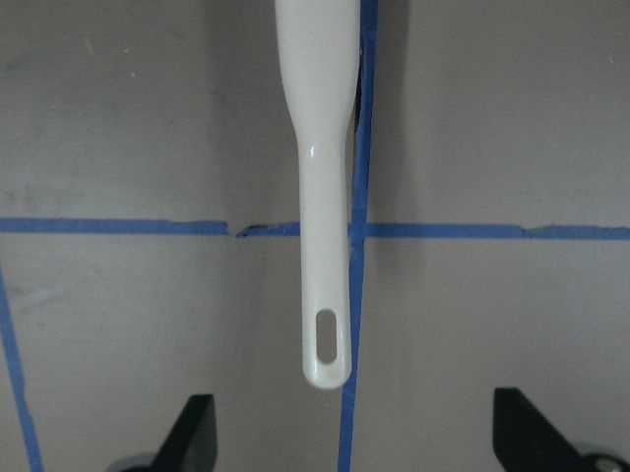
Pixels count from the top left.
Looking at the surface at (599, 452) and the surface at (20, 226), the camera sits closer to the surface at (20, 226).
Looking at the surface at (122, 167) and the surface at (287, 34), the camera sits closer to the surface at (287, 34).
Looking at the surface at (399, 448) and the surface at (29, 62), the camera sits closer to the surface at (29, 62).
